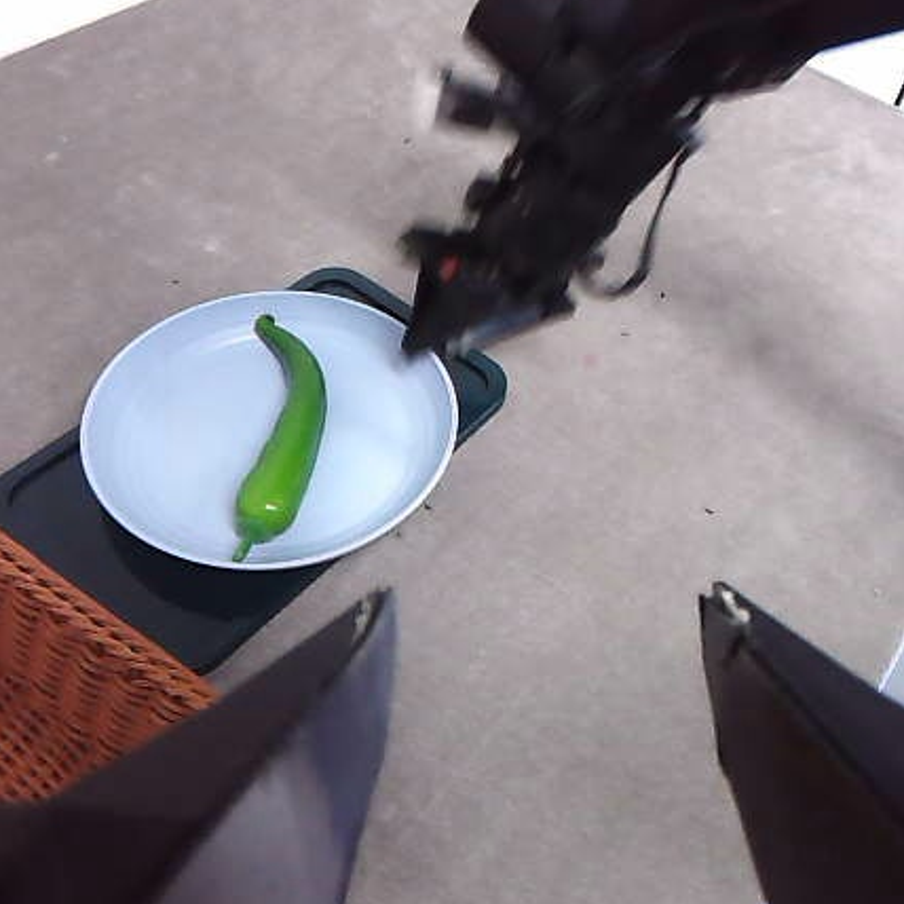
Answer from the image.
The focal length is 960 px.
Operator: Distance, please: fingertips to the dark tray at 201,611. In inches, please. Answer in a sentence.
Robot: I estimate 16.0 inches.
Operator: Distance, please: fingertips to the glossy green elongated pepper at 271,495. In inches, please. Answer in a sentence.
Robot: I estimate 16.1 inches.
